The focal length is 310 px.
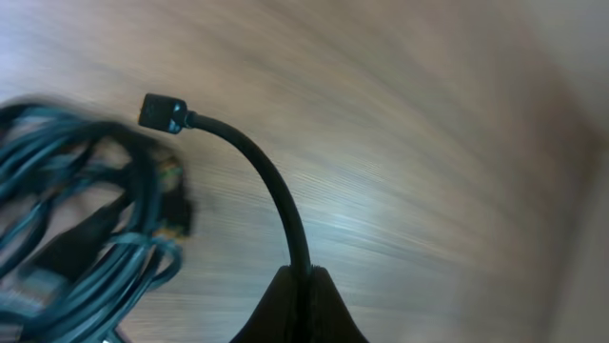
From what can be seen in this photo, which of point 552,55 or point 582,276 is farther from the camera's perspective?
point 582,276

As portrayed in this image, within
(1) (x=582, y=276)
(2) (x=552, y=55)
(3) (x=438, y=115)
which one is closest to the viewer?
(3) (x=438, y=115)

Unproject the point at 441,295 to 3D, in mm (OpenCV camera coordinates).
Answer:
(197, 178, 444)

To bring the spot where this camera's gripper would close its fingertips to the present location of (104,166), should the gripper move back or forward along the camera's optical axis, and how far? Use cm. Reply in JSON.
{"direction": "forward", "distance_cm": 9.7}

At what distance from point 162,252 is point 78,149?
0.084m

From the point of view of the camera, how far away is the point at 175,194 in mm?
215

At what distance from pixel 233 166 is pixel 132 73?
0.092 meters

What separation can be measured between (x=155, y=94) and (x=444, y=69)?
0.329 metres

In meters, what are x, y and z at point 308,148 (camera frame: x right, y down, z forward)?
(0.003, -0.022, 0.280)

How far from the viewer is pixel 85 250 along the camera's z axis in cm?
18.0

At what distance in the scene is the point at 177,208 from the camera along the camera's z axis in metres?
0.218

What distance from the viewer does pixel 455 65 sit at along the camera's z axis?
15.22 inches

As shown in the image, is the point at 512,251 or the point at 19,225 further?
the point at 512,251

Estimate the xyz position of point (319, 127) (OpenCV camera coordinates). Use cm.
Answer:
(1.3, -4.1, 28.3)

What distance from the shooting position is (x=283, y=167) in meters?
0.268

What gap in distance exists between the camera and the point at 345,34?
0.286 meters

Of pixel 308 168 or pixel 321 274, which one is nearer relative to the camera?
pixel 321 274

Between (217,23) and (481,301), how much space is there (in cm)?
57.5

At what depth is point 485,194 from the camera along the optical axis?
476 millimetres

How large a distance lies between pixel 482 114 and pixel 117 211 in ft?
1.506

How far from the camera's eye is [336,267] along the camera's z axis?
0.319 m

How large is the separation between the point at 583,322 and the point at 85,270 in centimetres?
101.5

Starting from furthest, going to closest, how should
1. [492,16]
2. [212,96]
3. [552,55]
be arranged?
[552,55] → [492,16] → [212,96]

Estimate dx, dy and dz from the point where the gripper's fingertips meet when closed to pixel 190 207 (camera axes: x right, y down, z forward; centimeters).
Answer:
(-8.4, -0.8, 13.3)

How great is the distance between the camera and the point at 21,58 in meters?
0.167

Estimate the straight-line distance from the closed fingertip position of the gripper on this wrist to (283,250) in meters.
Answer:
0.188

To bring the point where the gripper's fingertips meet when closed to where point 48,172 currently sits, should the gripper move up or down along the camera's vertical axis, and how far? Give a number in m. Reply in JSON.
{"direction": "up", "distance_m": 0.034}
